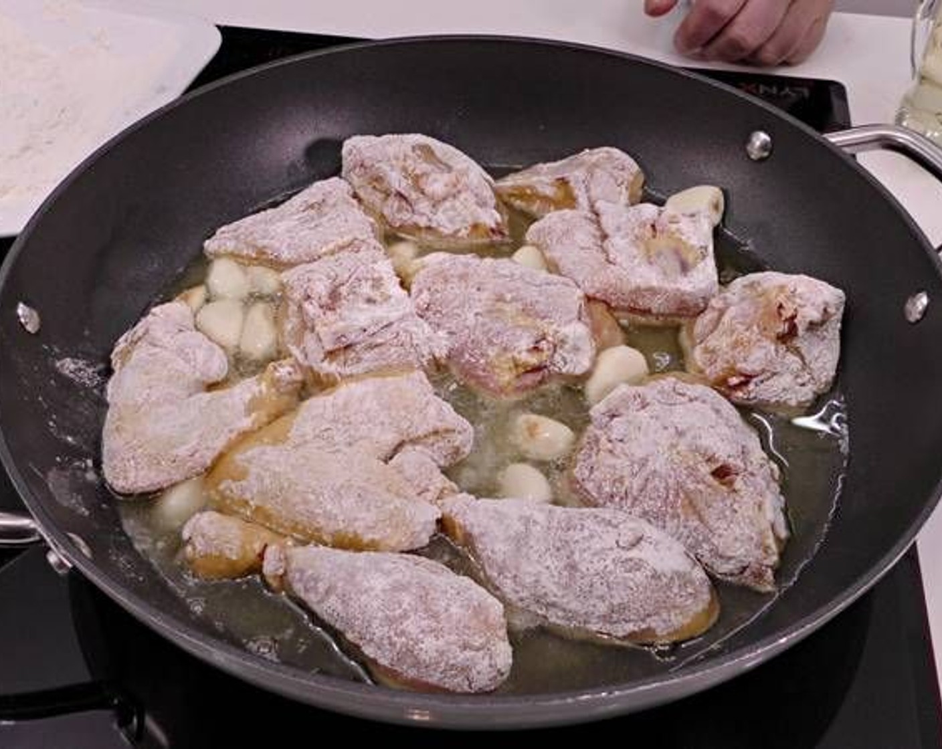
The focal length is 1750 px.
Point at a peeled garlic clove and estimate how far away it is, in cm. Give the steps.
Position in the image: (615, 371)
Edge pixels: (585, 393), (641, 352)
Apparent span = sqrt((641 - 585)**2 + (393 - 352)**2) = 69 px
Real span ~ 2.8 cm
Depth = focal length * real span / apparent span = 1750 * 2.8 / 69 = 71.0 cm
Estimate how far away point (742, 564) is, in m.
0.640
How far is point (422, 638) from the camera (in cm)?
59.4
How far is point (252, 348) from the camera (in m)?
0.723
